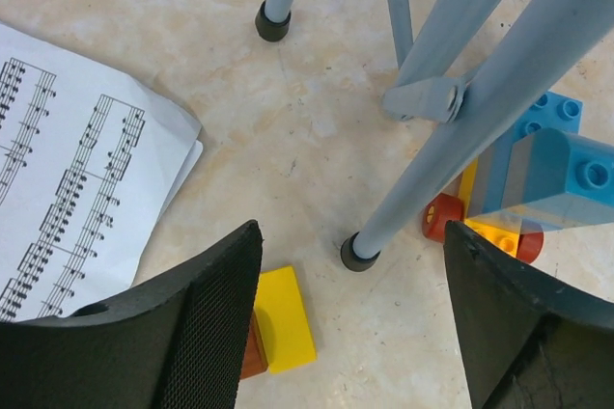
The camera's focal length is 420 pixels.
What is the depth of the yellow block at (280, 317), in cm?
21.0
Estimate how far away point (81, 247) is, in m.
0.216
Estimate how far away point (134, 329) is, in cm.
6.2
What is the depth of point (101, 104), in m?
0.220
